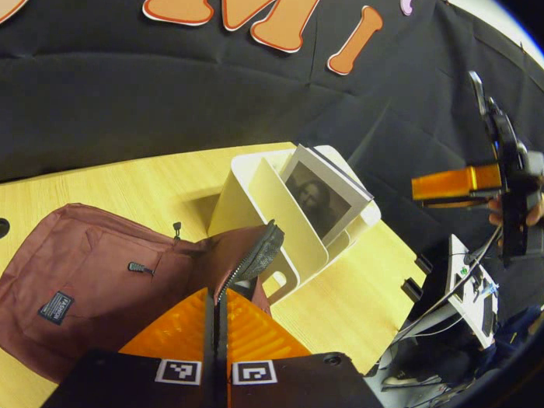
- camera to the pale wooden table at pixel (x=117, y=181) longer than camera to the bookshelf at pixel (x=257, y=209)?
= yes
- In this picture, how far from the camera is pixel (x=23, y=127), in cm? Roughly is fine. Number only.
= 23
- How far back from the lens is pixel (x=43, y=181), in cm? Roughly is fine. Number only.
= 35
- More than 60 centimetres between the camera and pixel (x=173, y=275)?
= no
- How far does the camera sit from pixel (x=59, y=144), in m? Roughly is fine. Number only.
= 0.32
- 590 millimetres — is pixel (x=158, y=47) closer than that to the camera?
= yes
